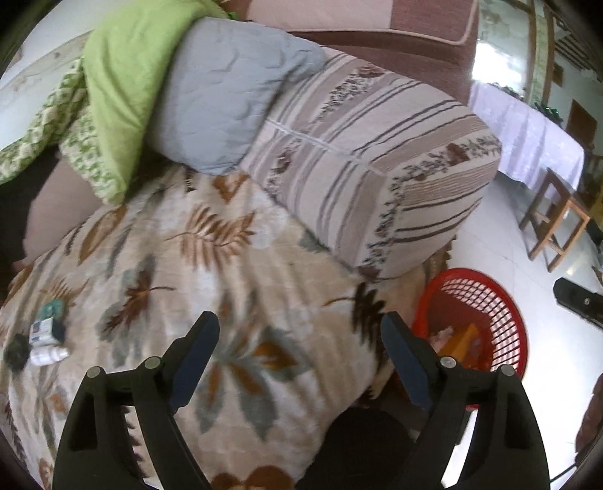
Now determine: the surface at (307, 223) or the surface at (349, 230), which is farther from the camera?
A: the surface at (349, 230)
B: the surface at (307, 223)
B: the surface at (307, 223)
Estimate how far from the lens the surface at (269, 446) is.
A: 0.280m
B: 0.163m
B: 0.163m
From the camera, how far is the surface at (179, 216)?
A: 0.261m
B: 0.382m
B: 0.382m
